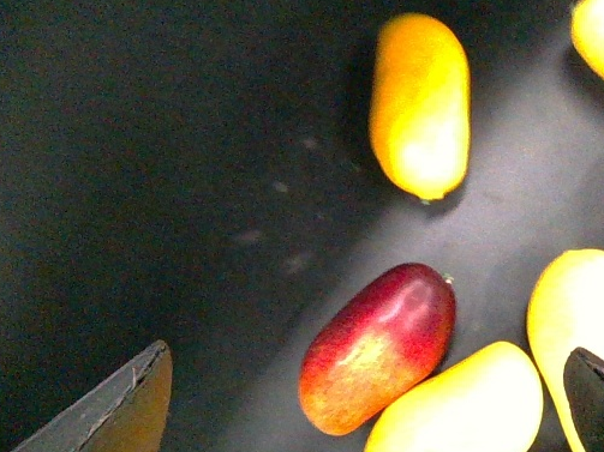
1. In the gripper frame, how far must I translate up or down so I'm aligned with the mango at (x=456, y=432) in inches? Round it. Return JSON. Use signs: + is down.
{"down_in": 5}
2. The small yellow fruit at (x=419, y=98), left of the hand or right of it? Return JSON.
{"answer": "right"}
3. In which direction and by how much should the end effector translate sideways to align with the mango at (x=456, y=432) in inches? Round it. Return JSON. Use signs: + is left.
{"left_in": -2}
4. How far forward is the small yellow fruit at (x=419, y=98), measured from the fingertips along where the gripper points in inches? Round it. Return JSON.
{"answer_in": 8}
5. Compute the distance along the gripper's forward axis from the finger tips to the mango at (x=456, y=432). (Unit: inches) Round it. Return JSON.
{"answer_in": 3}
